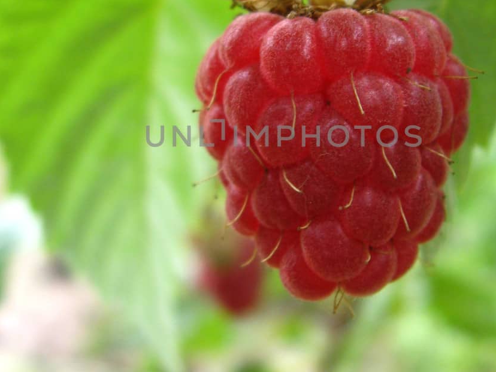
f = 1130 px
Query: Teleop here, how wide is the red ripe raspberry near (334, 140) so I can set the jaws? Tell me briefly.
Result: To grasp the red ripe raspberry near (334, 140), the gripper must open about 20mm.
